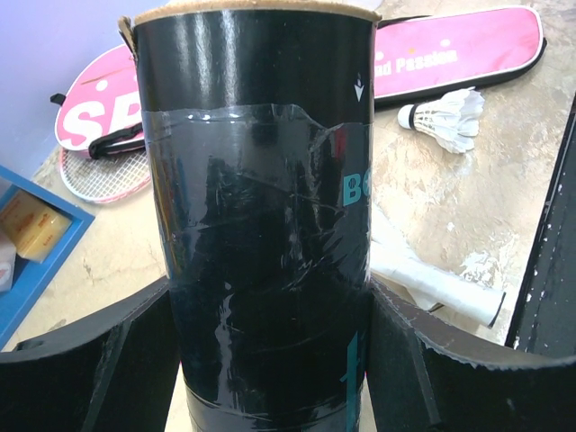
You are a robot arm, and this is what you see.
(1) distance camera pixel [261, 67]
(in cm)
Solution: 7.3 cm
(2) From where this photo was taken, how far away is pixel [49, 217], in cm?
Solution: 46.5 cm
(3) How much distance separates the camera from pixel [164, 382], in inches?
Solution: 4.5 in
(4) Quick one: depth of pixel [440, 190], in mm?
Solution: 367 mm
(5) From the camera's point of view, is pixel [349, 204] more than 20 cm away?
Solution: Nope
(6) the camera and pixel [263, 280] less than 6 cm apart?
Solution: Nope
